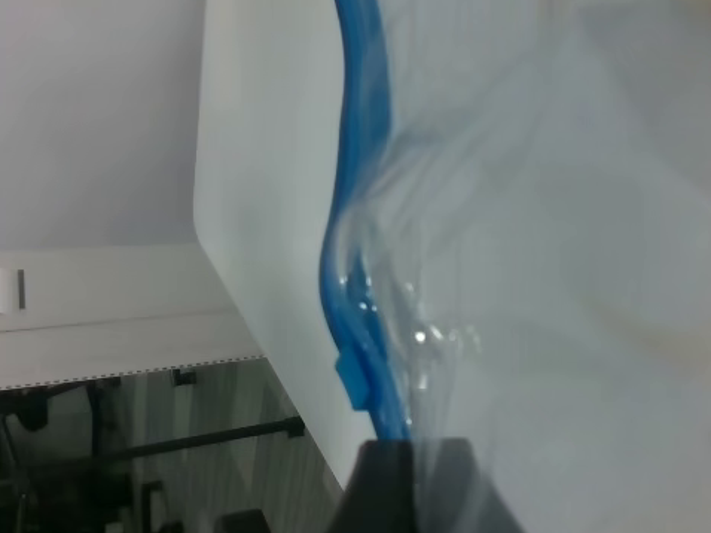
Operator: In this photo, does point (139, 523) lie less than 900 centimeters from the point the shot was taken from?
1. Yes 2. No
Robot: 1
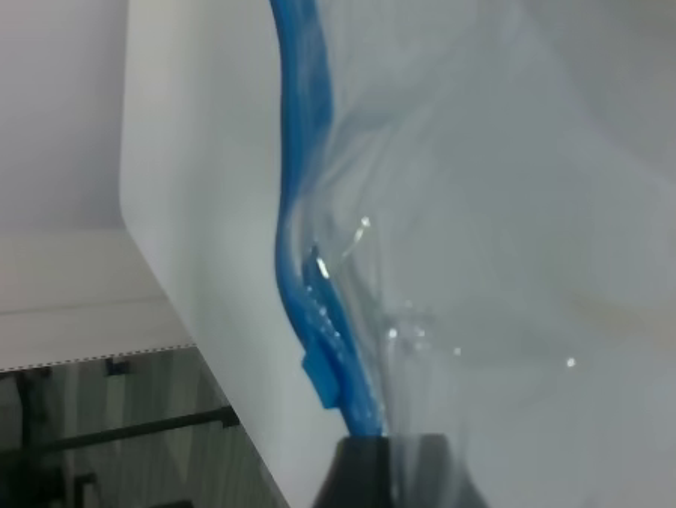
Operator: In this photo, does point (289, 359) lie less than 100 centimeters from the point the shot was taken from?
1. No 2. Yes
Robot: 2
